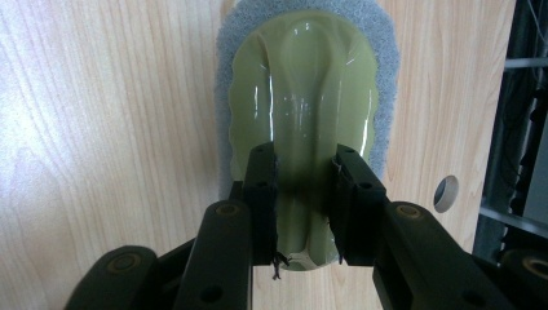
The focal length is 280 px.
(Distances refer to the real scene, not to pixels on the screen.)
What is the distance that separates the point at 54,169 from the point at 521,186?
2.579 metres

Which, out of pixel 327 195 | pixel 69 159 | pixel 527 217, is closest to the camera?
pixel 327 195

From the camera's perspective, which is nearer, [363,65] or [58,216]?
[363,65]

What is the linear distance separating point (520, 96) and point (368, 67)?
7.665 feet

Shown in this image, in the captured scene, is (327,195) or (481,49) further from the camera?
(481,49)

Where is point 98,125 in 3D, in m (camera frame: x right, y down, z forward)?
(-0.101, -0.017, 0.161)

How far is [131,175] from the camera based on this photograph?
0.175m

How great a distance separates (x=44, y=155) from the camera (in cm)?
15.2

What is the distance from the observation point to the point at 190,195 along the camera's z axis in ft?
0.644

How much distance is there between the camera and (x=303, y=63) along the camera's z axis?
0.298 feet

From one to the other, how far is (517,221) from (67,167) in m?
2.220

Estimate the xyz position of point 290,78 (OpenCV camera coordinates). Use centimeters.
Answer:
(0.5, -2.5, 9.0)

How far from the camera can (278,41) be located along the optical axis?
90 mm

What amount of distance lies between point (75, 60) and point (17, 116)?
1.61 inches

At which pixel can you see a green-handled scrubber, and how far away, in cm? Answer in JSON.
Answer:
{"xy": [304, 97], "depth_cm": 9.1}

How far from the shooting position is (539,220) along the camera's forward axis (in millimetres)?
1657

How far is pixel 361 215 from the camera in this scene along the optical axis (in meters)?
0.078

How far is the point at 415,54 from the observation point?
0.876 ft
